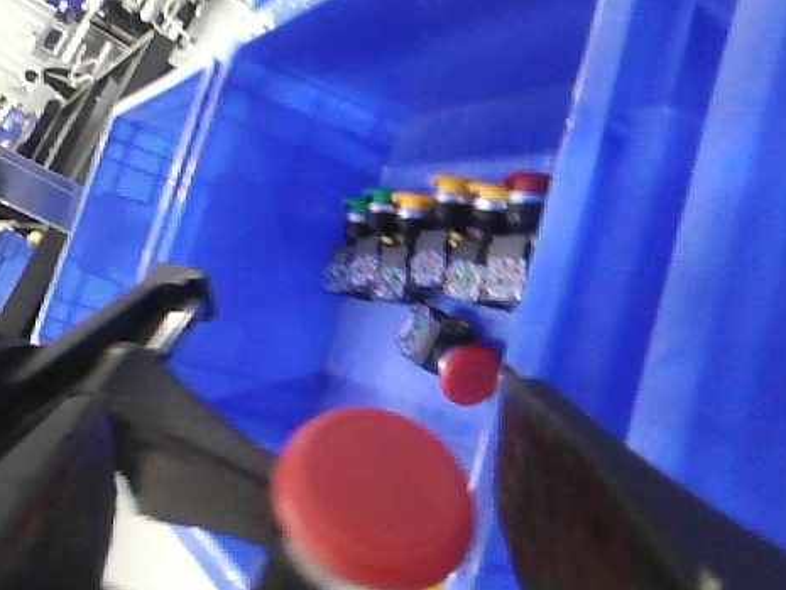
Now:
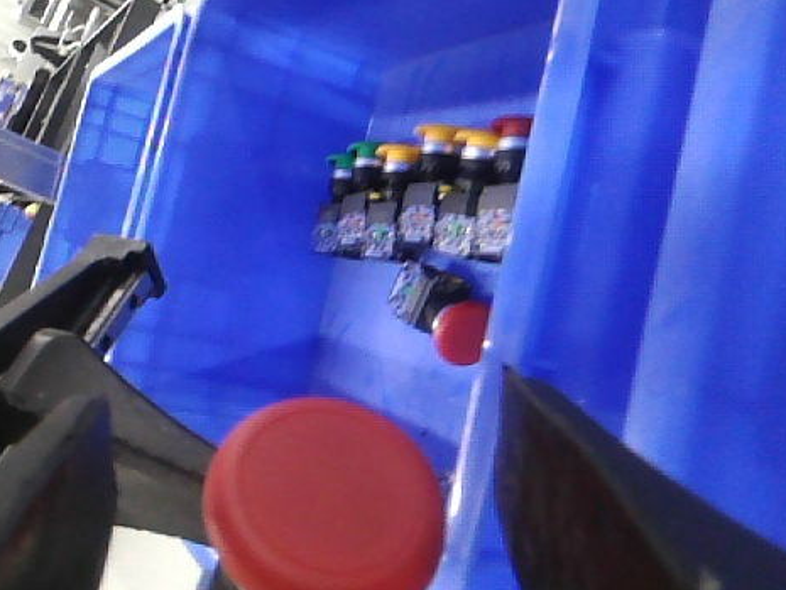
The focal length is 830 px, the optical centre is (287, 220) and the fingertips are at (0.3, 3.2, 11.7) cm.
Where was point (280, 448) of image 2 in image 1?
[340, 446]
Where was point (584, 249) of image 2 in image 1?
[592, 298]
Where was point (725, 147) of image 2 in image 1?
[722, 211]
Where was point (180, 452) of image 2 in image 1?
[237, 453]
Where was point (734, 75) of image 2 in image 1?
[730, 151]
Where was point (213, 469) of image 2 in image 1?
[286, 459]
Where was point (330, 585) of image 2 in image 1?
[382, 558]
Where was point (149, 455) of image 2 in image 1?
[211, 455]
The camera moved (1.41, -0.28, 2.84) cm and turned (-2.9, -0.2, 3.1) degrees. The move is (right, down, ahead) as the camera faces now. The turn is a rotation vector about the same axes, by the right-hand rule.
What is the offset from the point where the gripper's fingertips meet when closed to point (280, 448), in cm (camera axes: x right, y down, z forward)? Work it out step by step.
Match in image 1: (340, 446)
Lens distortion: small
With the camera's turn undone = (340, 446) rotated by (2.9, 0.2, -3.1) degrees = (353, 398)
Disparity in x = 353 - 280 = 73 px
Pixels from centre = 353 - 287 = 66 px
Depth = (focal length × move right - pixels from centre × move ahead) / disparity = (830 × 1.41 - 66 × 2.84) / 73 = (1170.3 - 187.44) / 73 = 982.86 / 73 = 13.5 cm
Right of the camera = (x - centre x) × depth / focal length = (280 - 287) × 13.5 / 830 = -0.1 cm
Down from the camera = (y - centre y) × depth / focal length = (448 - 220) × 13.5 / 830 = 3.7 cm
Offset = (right, down, depth) - fingertips = (-0.1, 3.7, 13.5) - (0.3, 3.2, 11.7) = (-0.4, 0.5, 1.8) cm
Between the fingers? no
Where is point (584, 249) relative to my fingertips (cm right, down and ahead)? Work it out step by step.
Match in image 1: (592, 298)
Lens distortion: small
With the camera's turn undone = (592, 298) rotated by (2.9, 0.2, -3.1) degrees = (597, 239)
Disparity in x = 597 - 584 = 13 px
Pixels from centre = 597 - 287 = 310 px
Depth = (focal length × move right - pixels from centre × move ahead) / disparity = (830 × 1.41 - 310 × 2.84) / 13 = (1170.3 - 880.4) / 13 = 289.9 / 13 = 22.3 cm
Right of the camera = (x - centre x) × depth / focal length = (584 - 287) × 22.3 / 830 = 8.0 cm
Down from the camera = (y - centre y) × depth / focal length = (249 - 220) × 22.3 / 830 = 0.8 cm
Offset = (right, down, depth) - fingertips = (8.0, 0.8, 22.3) - (0.3, 3.2, 11.7) = (7.7, -2.4, 10.6) cm
Between the fingers? no
